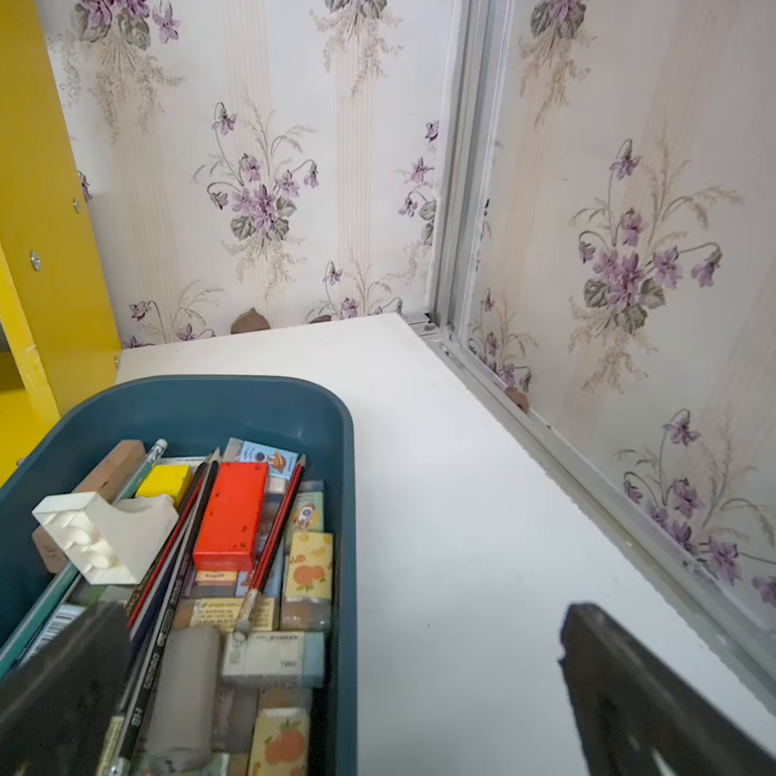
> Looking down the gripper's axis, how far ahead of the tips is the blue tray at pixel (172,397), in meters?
0.189 meters.
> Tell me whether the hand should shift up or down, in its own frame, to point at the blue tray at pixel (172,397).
Down.
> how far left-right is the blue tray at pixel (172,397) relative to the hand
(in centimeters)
Left by 10.5 centimeters.
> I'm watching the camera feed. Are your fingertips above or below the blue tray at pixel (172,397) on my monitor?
Below.
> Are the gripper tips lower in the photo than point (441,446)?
Yes.
